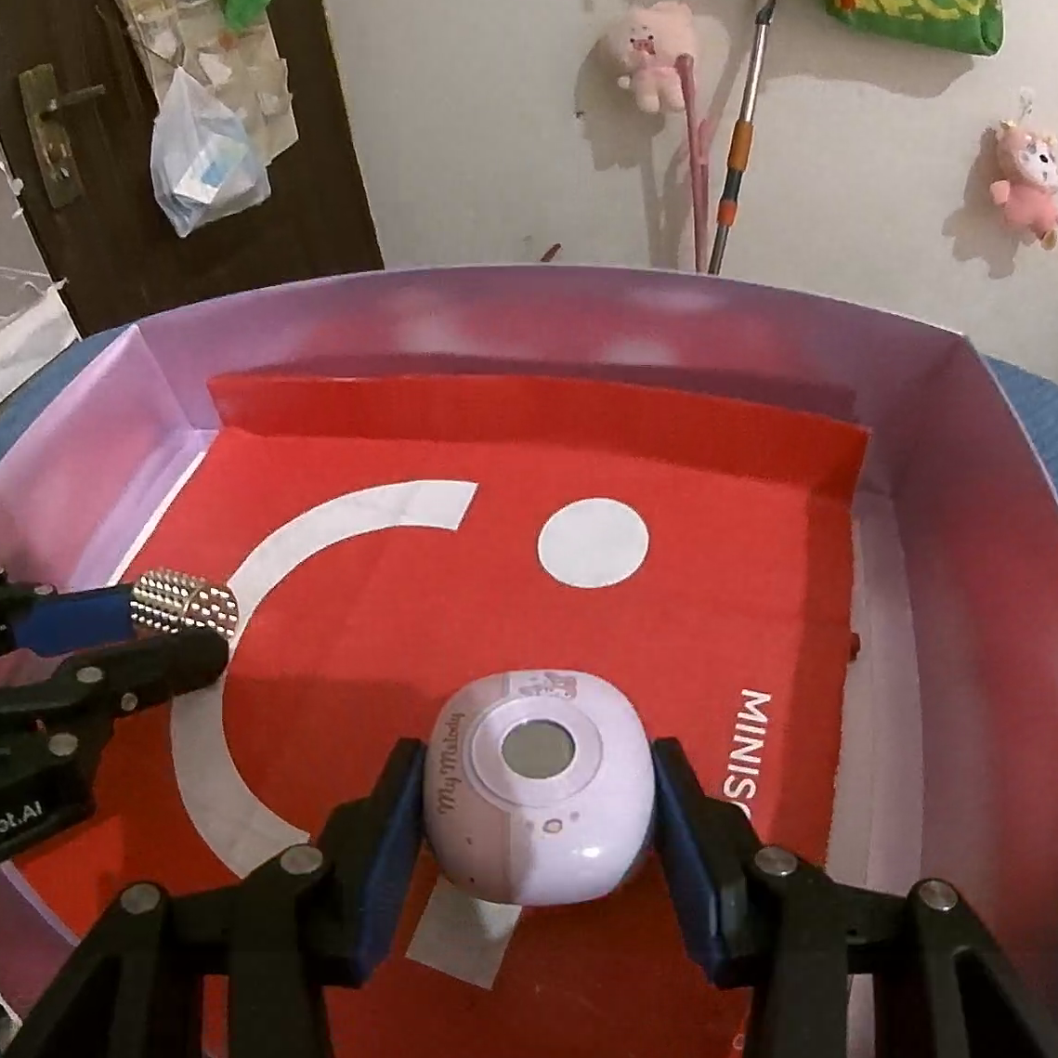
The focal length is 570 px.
(1) narrower than 20 mm, the rounded lilac case near [535, 786]? Format: JSON
Solution: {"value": false}
(2) Of the mop handle near [739, 140] and the rounded lilac case near [535, 786], which lies nearer to the camera? Format: JSON
Solution: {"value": "rounded lilac case"}
(3) How far does the silver cylinder near [185, 601] lie from the point of view of this shot in millimeters? Roughly is fine. Format: JSON
Solution: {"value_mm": 148}
